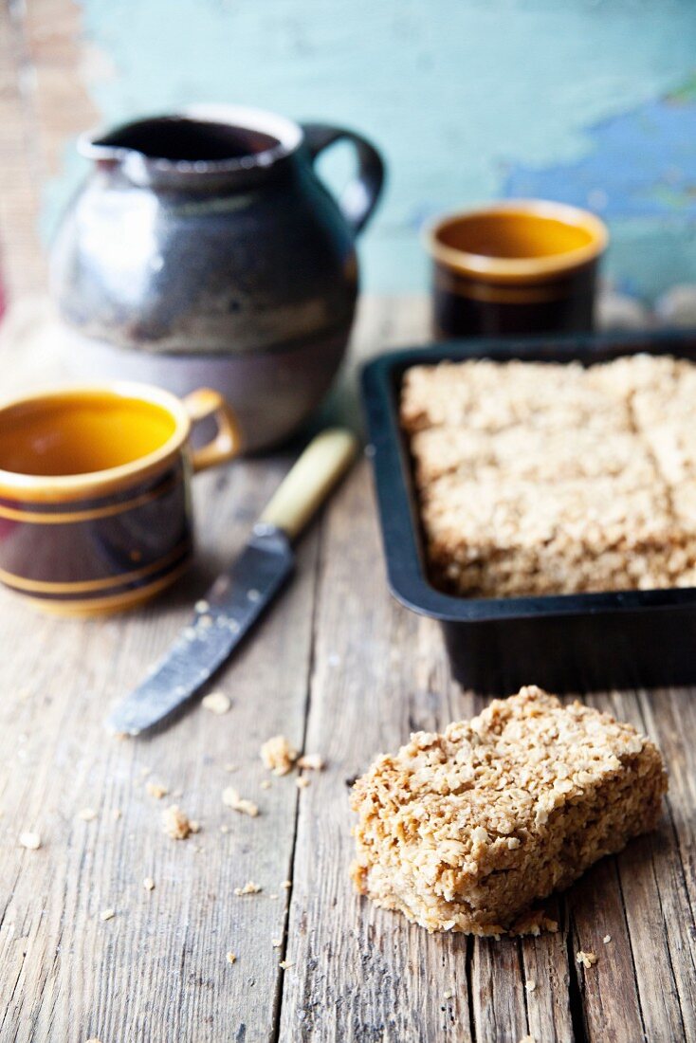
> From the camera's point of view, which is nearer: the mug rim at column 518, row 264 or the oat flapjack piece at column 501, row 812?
the oat flapjack piece
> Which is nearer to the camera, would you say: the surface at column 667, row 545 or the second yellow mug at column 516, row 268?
the surface at column 667, row 545
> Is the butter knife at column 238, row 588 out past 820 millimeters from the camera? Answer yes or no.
no
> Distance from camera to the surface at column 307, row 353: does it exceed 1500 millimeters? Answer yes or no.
no
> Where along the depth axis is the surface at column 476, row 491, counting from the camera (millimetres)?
614 millimeters
